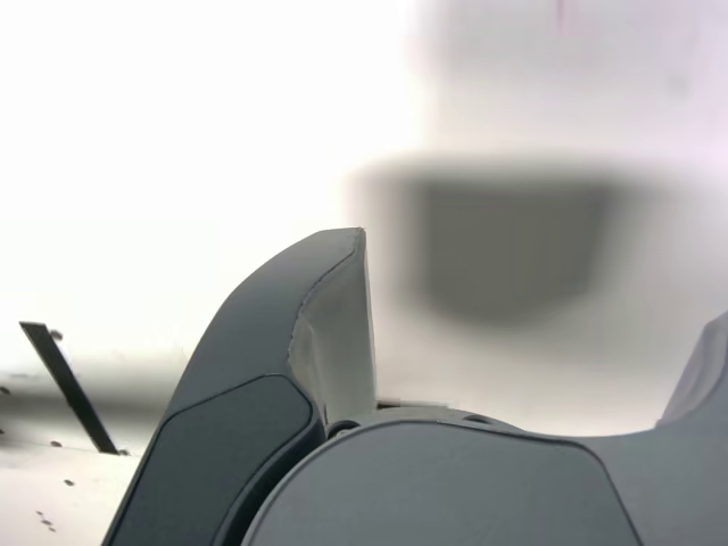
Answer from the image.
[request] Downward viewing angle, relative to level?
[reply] 54°.
